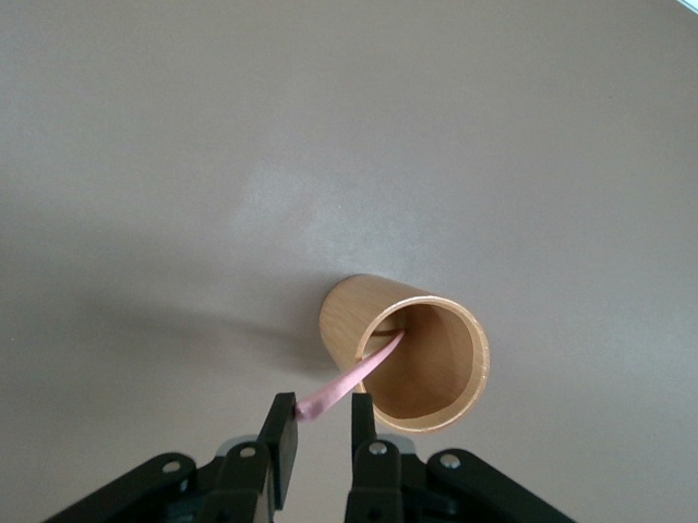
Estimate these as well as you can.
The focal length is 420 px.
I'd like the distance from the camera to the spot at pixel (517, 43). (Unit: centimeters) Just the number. 36.9
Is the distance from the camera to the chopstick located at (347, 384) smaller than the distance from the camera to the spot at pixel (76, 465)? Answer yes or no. yes
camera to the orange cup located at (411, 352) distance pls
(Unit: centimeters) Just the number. 31.5
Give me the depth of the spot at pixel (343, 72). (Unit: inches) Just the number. 13.2
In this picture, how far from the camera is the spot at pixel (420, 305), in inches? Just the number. 12.3
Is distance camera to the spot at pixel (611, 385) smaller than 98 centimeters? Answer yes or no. yes
